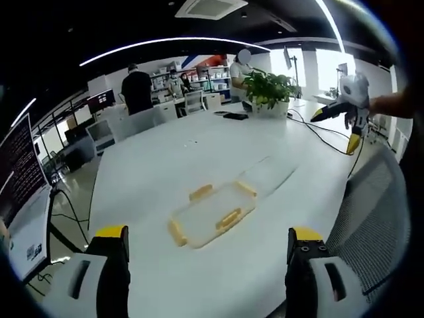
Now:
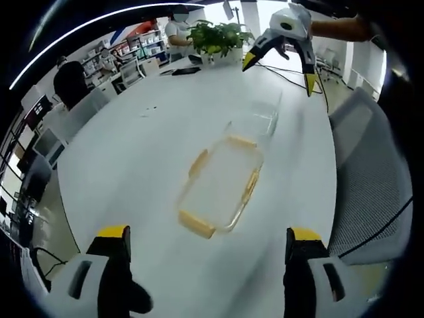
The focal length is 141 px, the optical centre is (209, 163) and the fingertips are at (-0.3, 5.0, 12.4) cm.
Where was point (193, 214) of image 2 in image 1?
[178, 227]
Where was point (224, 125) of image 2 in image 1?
[240, 172]
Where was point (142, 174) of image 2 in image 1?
[161, 188]
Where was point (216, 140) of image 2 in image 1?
[227, 181]
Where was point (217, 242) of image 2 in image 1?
[185, 251]
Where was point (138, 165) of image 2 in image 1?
[162, 180]
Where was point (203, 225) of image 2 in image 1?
[181, 236]
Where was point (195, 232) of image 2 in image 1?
[173, 239]
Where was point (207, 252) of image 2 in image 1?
[175, 255]
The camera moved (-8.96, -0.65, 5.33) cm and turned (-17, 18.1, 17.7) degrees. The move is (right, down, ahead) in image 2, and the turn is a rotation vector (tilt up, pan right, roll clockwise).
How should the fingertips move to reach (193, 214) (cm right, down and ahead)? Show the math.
In image 1: (178, 227)
Lens distortion: small
Corrected for the turn = (178, 227) rotated by (17, -18.1, -17.7) degrees = (148, 199)
Disparity in x = 148 - 193 = -45 px
Pixels from centre = 148 - 209 = -61 px
Depth = (focal length * move right - pixels from centre * move ahead) / disparity = (141 * (-8.96) - (-61) * 5.33) / (-45) = (-1263.36 - (-325.13)) / (-45) = -938.23 / (-45) = 20.8 cm
Right of the camera ~ -2.5 cm
Down from the camera ~ 8.0 cm
Offset = (right, down, depth) - fingertips = (-2.5, 8.0, 20.8) - (-0.3, 5.0, 12.4) = (-2.2, 3.0, 8.4) cm
Is that point where the fingertips would close? no
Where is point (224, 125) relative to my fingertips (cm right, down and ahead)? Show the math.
In image 1: (240, 172)
Lens distortion: small
Corrected for the turn = (240, 172) rotated by (17, -18.1, -17.7) degrees = (190, 127)
Disparity in x = 190 - 224 = -34 px
Pixels from centre = 190 - 209 = -19 px
Depth = (focal length * move right - pixels from centre * move ahead) / disparity = (141 * (-8.96) - (-19) * 5.33) / (-34) = (-1263.36 - (-101.27)) / (-34) = -1162.09 / (-34) = 34.2 cm
Right of the camera ~ 3.8 cm
Down from the camera ~ -9.6 cm
Offset = (right, down, depth) - fingertips = (3.8, -9.6, 34.2) - (-0.3, 5.0, 12.4) = (4.1, -14.6, 21.8) cm
Is that point where the fingertips would close? no
